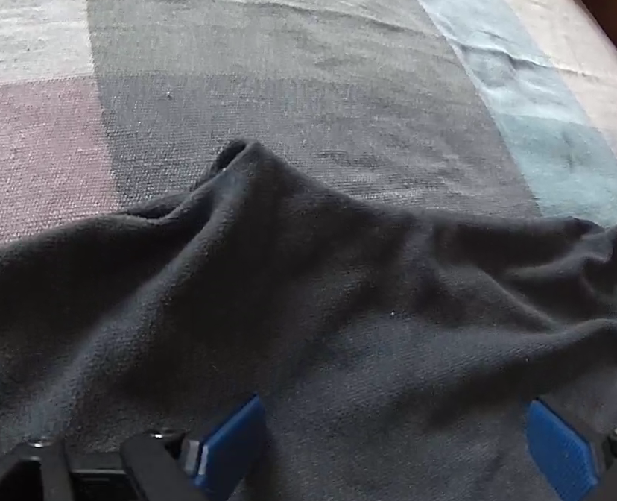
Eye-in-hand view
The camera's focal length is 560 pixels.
Which one is more in the foreground, the spot at pixel [425, 118] or the spot at pixel [203, 190]?
Answer:
spot at pixel [203, 190]
Tell me how far into the scene the spot at pixel [378, 310] sits, measured from the camera. Measure in metres. Number only.
Answer:
0.200
Estimate the camera's range to the spot at pixel [145, 303]. Measure in metres. Number only.
Answer:
0.148
